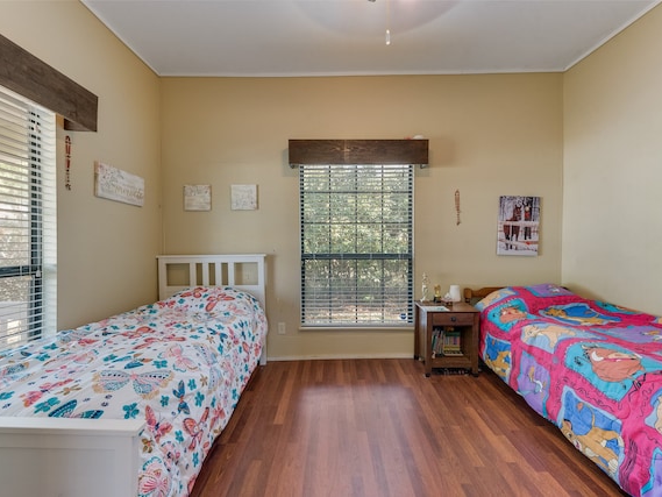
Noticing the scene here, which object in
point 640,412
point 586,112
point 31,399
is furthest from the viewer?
point 586,112

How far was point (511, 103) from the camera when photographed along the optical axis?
9.73ft

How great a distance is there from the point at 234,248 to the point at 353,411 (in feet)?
5.97

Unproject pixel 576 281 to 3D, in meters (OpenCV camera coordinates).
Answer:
(2.32, 0.31, 2.84)

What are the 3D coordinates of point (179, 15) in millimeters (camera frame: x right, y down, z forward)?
(-1106, -1700, 2182)

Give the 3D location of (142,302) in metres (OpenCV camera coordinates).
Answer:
(-1.70, 0.48, 2.68)

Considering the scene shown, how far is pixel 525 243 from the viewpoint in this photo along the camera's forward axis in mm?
2978

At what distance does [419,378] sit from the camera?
2.57 metres

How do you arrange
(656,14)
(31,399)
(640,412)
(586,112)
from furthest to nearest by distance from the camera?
(586,112)
(656,14)
(640,412)
(31,399)

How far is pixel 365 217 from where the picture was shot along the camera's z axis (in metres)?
3.00

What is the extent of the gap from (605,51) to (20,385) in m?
4.36

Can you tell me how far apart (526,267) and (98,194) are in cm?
376

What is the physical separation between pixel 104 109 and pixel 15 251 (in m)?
1.21

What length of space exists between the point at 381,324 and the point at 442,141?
1.91 m

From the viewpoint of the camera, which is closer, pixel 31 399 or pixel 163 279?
pixel 31 399

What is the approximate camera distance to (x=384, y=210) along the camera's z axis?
300 centimetres

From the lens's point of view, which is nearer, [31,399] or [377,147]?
[31,399]

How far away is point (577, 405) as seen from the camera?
164cm

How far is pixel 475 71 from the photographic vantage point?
9.65ft

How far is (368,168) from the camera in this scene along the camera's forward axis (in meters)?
2.97

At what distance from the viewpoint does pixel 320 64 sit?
2.79m

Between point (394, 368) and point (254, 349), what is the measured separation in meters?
1.31

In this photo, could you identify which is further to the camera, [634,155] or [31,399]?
[634,155]
